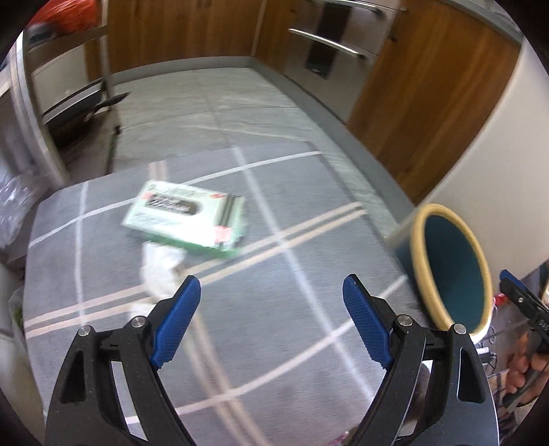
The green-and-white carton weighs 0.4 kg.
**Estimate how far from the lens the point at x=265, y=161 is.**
30.8 cm.

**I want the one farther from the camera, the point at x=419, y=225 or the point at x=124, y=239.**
The point at x=419, y=225.

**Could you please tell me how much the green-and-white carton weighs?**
0.4 kg

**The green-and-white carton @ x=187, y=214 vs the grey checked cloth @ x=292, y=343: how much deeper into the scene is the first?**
3.5 cm.

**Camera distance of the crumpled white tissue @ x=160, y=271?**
17.7 cm.

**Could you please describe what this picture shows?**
A gripper's dark fingers reach over a table with a grey checked cloth, on which lie a green-and-white carton and a crumpled white tissue, with a yellow-rimmed round container, wooden cabinets and a metal appliance beyond.

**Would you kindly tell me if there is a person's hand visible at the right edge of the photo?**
Yes, part of a hand can be seen at the right edge.

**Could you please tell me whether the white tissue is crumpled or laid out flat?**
Crumpled

